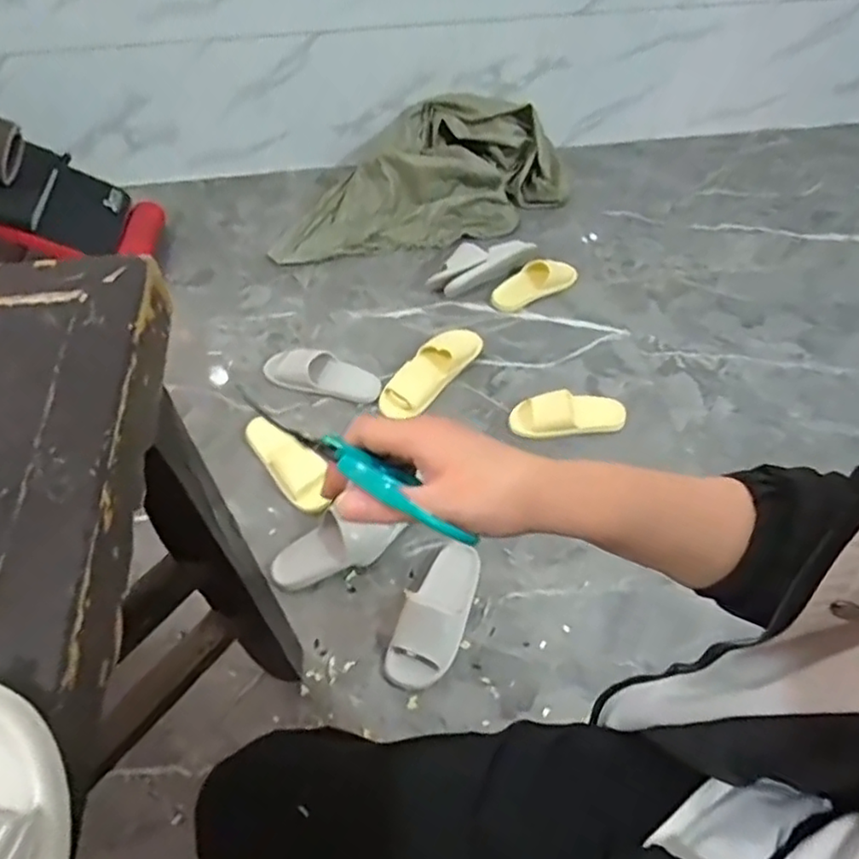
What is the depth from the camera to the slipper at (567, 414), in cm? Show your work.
Edges: (508, 419), (625, 407)
Real size across the view ≈ 25.7 cm
Size in the image = √((625 − 508)² + (419 − 407)²) = 118 px
Focal length ≈ 650 px
Distance = focal length × real size ÷ size in the image = 650 × 25.7 ÷ 118 = 141.6 cm
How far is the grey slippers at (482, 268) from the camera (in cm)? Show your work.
Edges: (428, 286), (533, 243)
Real size across the view ≈ 28.1 cm
Size in the image = √((533 − 428)² + (286 − 243)²) = 113 px
Distance = focal length × real size ÷ size in the image = 650 × 28.1 ÷ 113 = 161.6 cm
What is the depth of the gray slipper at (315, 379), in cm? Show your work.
Edges: (265, 362), (381, 386)
Real size across the view ≈ 26.7 cm
Size in the image = √((381 − 265)² + (386 − 362)²) = 118 px
Distance = focal length × real size ÷ size in the image = 650 × 26.7 ÷ 118 = 147.1 cm
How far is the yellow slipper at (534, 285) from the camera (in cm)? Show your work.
Edges: (491, 304), (573, 267)
Real size across the view ≈ 23.0 cm
Size in the image = √((573 − 491)² + (304 − 267)²) = 90 px
Distance = focal length × real size ÷ size in the image = 650 × 23.0 ÷ 90 = 166.1 cm
